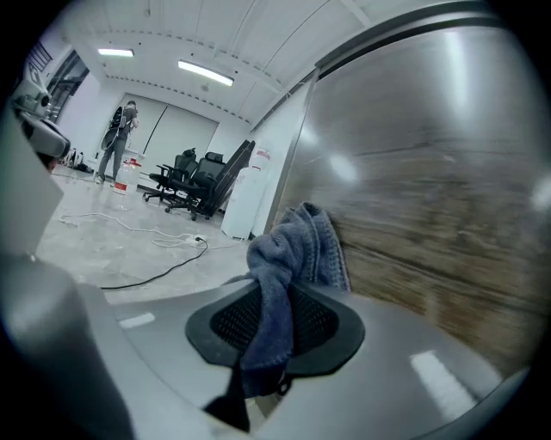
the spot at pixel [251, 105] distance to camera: 2.40 metres
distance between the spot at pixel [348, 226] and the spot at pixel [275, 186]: 1.32 metres
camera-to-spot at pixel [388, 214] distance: 0.06 metres
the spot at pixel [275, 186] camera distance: 1.36 metres
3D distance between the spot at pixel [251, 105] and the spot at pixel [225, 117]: 0.92 metres
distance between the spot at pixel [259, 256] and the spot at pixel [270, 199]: 1.29 metres
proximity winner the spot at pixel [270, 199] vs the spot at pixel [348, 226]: the spot at pixel [348, 226]
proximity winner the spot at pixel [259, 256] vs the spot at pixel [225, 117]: the spot at pixel [259, 256]
